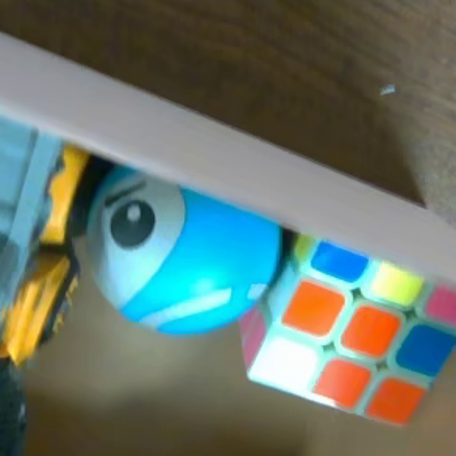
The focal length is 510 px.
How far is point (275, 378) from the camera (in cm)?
15.3
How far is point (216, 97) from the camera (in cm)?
18.4
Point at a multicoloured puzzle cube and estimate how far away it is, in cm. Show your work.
Location: (353, 327)
Edge pixels: (261, 301), (442, 364)
Size in the image = √((442 − 261)² + (364 − 301)²) = 192 px
Physical size ≈ 6.0 cm
Depth = focal length × physical size / size in the image = 510 × 6.0 / 192 = 15.9 cm
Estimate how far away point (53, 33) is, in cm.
17.3
